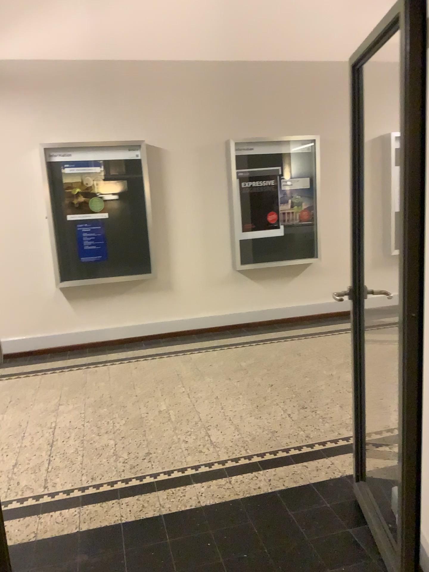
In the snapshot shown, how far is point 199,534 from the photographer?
7.18 ft

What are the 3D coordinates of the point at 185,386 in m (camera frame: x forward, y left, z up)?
(3.99, 0.24, -0.90)

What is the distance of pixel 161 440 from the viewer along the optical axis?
3.07 meters

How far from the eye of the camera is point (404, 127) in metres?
1.48

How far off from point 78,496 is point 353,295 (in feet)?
5.80

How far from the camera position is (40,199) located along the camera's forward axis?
16.2ft

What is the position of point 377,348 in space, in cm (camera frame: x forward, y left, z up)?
(343, -118, -50)

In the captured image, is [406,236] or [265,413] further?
[265,413]

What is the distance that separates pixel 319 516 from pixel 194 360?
252 centimetres

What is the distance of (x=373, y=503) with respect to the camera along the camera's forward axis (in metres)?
2.14

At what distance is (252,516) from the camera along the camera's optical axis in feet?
7.54

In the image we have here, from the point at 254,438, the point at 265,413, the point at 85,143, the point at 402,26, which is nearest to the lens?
the point at 402,26

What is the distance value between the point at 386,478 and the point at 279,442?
742 mm

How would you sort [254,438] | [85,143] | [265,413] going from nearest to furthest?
1. [254,438]
2. [265,413]
3. [85,143]

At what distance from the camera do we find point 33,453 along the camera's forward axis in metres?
2.99

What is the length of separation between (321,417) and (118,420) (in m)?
1.44

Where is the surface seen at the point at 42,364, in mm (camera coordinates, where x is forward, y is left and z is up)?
(4727, 1701, -840)

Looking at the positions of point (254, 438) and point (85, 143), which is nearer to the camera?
point (254, 438)

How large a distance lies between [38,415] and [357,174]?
9.28 feet

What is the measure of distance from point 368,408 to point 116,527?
164 cm

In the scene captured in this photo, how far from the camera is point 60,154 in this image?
4.99m

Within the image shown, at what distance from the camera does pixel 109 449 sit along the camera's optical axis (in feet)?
9.81
